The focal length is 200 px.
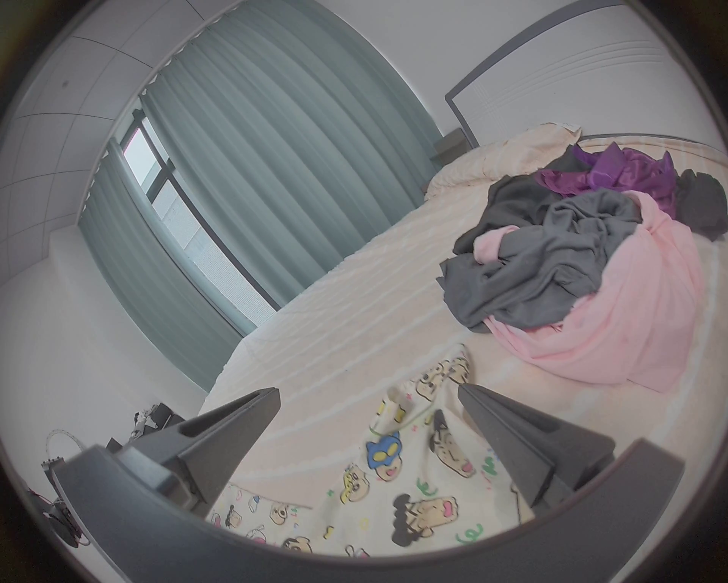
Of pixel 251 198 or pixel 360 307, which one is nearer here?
pixel 360 307

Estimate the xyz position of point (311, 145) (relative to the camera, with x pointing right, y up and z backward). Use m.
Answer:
(-0.332, 0.947, -1.069)

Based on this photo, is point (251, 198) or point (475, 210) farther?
point (251, 198)

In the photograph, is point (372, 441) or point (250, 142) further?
point (250, 142)

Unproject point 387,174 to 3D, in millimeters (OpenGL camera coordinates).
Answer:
(162, 789, -1195)

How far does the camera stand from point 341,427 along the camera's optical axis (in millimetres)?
235

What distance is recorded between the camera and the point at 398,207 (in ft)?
4.216

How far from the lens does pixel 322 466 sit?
195 millimetres

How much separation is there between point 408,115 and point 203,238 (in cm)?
183.4

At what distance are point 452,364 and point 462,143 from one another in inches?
52.54

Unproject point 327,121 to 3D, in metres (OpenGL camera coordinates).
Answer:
(-0.233, 1.104, -1.019)

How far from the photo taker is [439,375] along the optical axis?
21.1 centimetres

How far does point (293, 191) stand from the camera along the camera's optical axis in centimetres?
117.1

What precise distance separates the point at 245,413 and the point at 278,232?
1.398 metres

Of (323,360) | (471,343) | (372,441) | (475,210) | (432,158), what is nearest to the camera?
(372,441)

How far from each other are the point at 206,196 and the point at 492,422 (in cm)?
175.8

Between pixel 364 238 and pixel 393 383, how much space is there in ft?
3.927

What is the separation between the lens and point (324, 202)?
1219mm

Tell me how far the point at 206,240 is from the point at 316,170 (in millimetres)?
1054

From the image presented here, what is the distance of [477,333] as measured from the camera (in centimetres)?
21.9

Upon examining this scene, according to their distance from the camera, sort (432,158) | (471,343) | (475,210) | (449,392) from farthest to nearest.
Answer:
(432,158) → (475,210) → (471,343) → (449,392)

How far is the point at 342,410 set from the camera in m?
0.260

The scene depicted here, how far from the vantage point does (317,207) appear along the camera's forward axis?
4.032 ft
